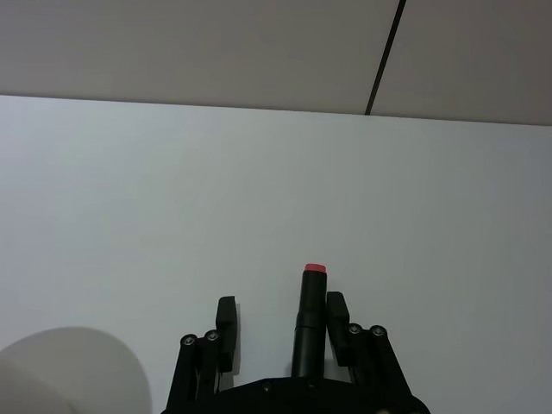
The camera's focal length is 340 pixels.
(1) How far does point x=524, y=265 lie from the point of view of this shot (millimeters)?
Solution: 264
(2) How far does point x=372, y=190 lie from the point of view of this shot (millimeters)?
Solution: 289
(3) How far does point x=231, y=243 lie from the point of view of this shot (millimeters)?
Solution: 253
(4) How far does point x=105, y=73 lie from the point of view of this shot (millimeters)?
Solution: 310
